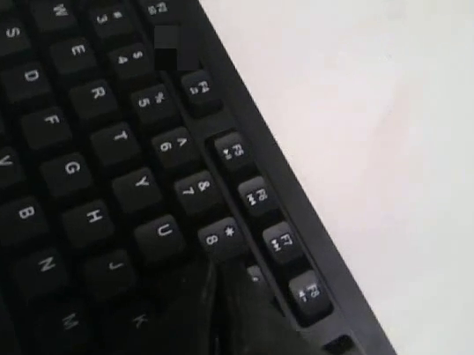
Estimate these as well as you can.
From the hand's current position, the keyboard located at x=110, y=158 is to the left.
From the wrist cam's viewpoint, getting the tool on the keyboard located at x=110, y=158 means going up.
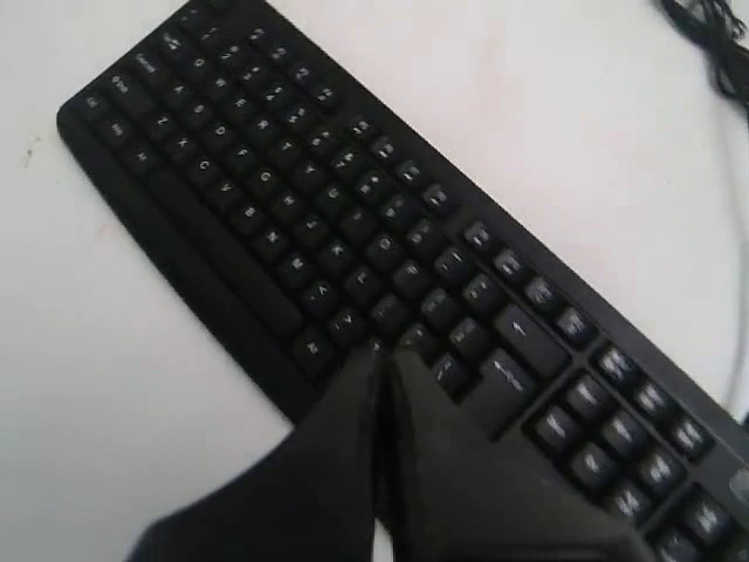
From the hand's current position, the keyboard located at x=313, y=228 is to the left.
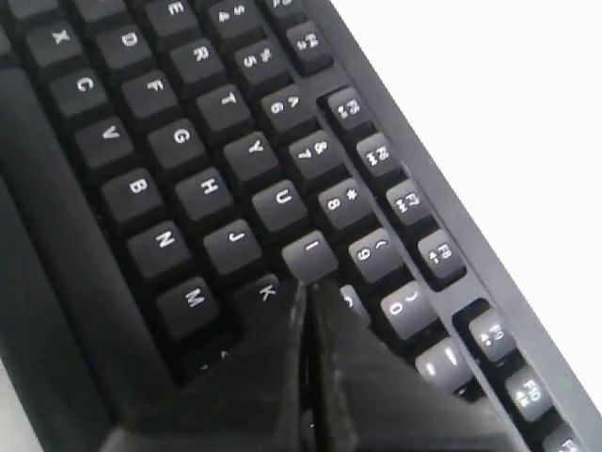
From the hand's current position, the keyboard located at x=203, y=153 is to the left.
